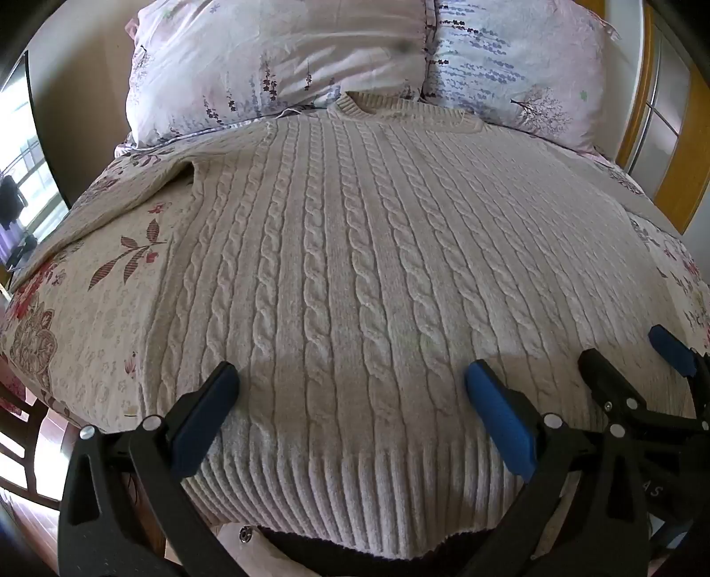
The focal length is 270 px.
Q: What depth does the camera see pixel (533, 277) at?
A: It's about 14.2 cm away.
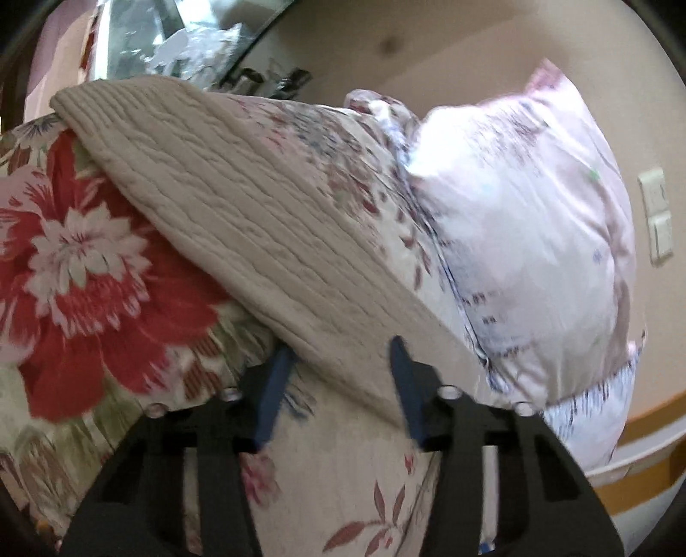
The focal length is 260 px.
Q: What depth does the camera see pixel (363, 505) at?
A: It's about 13.2 cm away.
